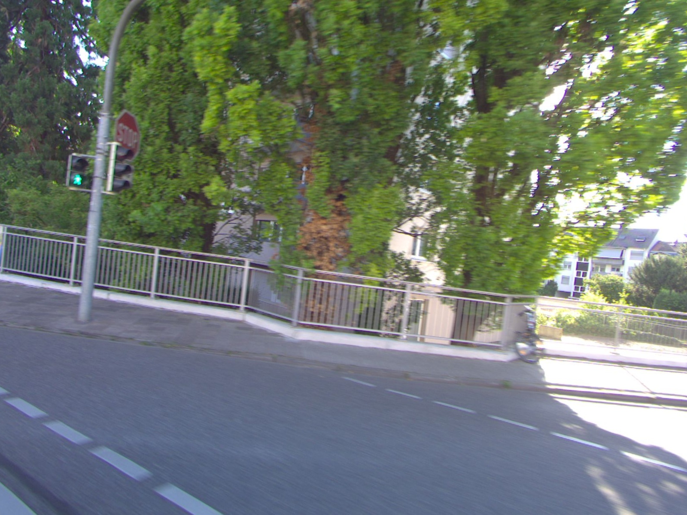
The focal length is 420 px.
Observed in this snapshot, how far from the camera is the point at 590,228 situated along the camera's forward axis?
10044 millimetres

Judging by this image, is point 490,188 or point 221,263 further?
point 221,263

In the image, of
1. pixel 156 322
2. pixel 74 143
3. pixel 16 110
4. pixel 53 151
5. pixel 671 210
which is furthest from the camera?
pixel 74 143

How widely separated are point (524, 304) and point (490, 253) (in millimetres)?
1631

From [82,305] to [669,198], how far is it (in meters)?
11.5

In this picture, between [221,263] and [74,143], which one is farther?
[74,143]

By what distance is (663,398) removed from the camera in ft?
24.8

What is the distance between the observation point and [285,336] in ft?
27.2

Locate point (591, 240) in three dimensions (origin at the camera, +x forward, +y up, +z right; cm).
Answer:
(1003, 37, 584)

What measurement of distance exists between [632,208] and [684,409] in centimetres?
450

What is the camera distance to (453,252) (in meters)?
8.90

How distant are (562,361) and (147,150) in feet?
33.4

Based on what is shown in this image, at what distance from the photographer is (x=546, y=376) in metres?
7.98

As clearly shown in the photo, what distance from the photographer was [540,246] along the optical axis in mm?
9275

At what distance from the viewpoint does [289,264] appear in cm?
898

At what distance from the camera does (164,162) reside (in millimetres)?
9468

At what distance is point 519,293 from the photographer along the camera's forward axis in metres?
9.73

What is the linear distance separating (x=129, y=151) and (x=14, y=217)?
7805 millimetres

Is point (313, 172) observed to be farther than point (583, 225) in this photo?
No

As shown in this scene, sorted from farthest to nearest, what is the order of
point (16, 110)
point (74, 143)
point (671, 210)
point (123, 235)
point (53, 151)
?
point (74, 143) > point (53, 151) > point (16, 110) > point (123, 235) > point (671, 210)

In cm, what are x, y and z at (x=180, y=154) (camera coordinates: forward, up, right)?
(948, 220, -363)

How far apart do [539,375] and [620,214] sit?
13.3ft

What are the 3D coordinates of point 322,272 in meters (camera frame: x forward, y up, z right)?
(8.31, -0.28, -0.42)
